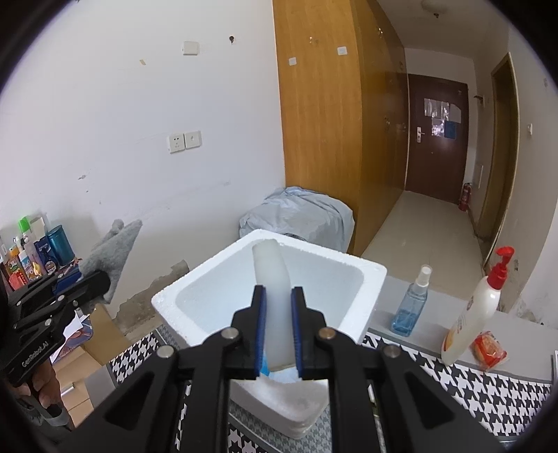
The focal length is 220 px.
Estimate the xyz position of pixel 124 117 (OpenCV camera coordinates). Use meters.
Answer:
(-0.662, -0.512, 0.624)

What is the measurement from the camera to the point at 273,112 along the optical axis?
4.189 feet

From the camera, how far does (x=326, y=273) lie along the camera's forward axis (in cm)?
23.4

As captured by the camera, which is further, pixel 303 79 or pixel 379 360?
pixel 303 79

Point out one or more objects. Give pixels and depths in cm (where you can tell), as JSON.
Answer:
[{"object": "blue spray bottle", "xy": [412, 303], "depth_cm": 25.7}, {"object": "houndstooth mat", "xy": [471, 383]}, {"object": "pale translucent foam strip", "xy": [270, 275], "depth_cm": 13.8}, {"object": "red packet", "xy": [488, 348]}, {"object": "white pump bottle", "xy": [471, 314]}, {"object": "foam box", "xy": [373, 296], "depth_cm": 17.0}]

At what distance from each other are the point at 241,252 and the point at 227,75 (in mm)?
1164

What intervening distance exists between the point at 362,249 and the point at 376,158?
75.0cm

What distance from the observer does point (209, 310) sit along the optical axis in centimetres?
22.8

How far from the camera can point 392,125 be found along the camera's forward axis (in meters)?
1.689

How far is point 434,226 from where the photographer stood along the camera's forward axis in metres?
2.068

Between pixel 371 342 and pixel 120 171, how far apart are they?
40.70 inches

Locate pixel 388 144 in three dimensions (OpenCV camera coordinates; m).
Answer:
(1.014, -0.858, 1.661)

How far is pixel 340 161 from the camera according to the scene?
124.4 cm

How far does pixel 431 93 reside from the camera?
2.098 m

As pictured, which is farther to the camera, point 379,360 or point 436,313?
point 436,313

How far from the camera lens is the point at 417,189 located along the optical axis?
300.7cm

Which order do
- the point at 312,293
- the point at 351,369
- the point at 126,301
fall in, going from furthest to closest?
the point at 126,301 > the point at 312,293 > the point at 351,369

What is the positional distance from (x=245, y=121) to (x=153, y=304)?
1225mm
